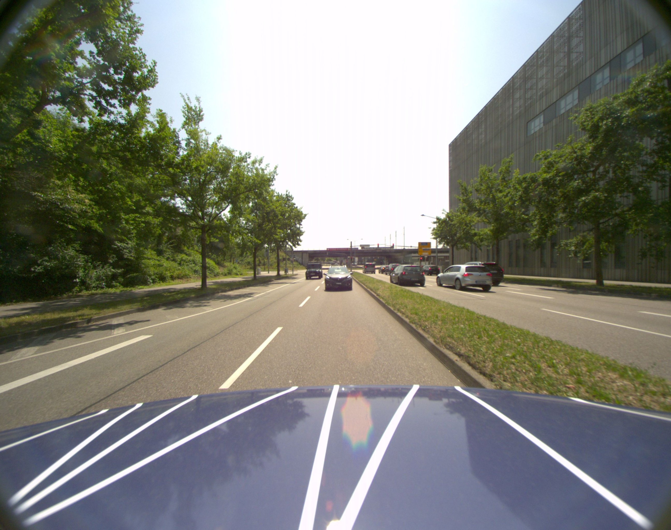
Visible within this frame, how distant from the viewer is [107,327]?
710 centimetres

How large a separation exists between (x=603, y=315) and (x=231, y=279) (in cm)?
2916

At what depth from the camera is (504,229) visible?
22563 mm

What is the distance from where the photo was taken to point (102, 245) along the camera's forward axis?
1811 centimetres

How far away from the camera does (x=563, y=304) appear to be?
9.47 metres

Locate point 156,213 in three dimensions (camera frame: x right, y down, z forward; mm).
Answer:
(-9244, -2787, 12064)

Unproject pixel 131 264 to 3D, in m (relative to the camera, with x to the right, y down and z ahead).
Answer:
(-15.31, -0.24, 17.55)

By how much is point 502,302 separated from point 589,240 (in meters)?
15.1

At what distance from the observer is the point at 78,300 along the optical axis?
1181cm

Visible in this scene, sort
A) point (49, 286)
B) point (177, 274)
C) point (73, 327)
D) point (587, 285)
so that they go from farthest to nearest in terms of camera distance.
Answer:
point (177, 274)
point (587, 285)
point (49, 286)
point (73, 327)

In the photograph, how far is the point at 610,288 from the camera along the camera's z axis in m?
14.6

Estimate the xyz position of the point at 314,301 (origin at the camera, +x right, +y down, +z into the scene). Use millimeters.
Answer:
(-1055, 1588, 10938)

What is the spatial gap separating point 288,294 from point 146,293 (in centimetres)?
893

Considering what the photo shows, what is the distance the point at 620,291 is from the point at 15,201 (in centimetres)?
3151

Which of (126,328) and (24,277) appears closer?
(126,328)

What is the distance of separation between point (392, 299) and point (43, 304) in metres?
15.5

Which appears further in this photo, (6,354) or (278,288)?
(278,288)

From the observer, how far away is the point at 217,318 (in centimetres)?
799

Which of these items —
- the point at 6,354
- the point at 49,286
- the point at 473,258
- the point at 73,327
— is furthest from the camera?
the point at 473,258

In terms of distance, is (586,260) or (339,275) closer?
(339,275)

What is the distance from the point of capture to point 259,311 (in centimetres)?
898

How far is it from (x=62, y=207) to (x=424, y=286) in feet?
67.1

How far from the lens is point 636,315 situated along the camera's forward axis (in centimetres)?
753
